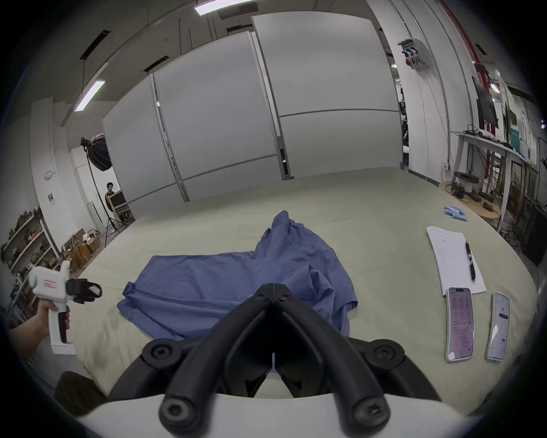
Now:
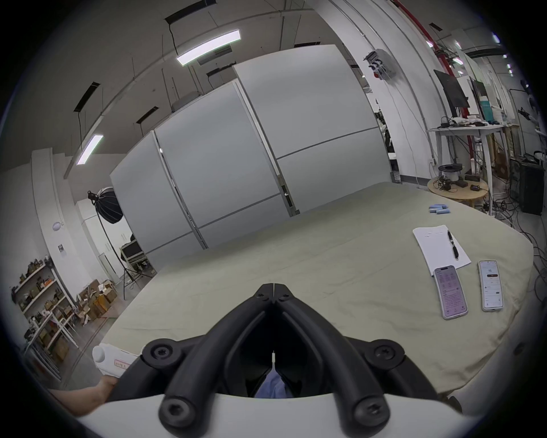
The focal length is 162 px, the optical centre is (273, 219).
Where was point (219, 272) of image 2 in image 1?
[186, 230]
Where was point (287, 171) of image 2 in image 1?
[288, 132]
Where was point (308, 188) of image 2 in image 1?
[308, 156]
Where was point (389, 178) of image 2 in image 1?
[398, 165]
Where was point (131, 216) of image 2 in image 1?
[118, 163]
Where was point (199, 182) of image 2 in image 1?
[191, 131]
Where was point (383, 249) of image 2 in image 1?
[387, 242]
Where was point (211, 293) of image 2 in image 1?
[169, 253]
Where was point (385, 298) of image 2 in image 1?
[381, 313]
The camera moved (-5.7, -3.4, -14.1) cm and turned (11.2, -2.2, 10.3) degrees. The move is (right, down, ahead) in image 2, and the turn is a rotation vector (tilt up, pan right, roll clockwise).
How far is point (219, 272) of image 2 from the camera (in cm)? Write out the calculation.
In image 1: (186, 230)
Lens distortion: too large to triangulate
Depth ≈ 77.8 cm
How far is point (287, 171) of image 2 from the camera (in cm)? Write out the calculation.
In image 1: (288, 132)
Lens distortion: too large to triangulate
Depth ≈ 143.3 cm
